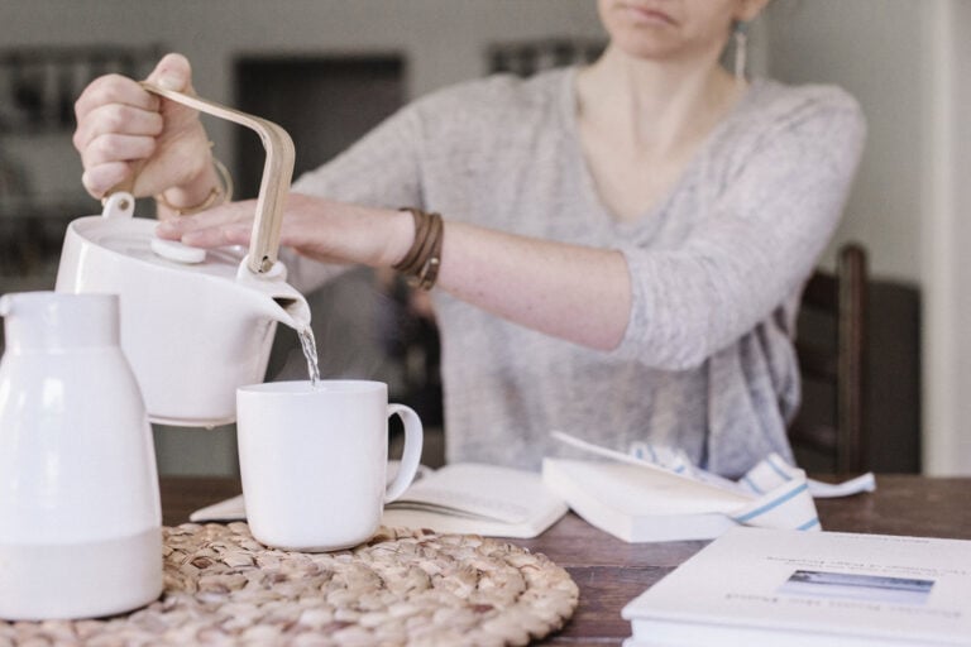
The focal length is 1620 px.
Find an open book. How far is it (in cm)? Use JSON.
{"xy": [455, 503], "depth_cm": 104.8}
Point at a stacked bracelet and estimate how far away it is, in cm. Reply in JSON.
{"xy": [424, 250], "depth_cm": 114.2}
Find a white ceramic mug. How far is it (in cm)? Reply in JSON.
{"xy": [320, 460], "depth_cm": 88.6}
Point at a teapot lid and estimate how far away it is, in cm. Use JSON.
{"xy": [149, 244], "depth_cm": 97.9}
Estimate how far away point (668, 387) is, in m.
1.48
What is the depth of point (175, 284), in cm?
91.7
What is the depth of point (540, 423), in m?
1.51
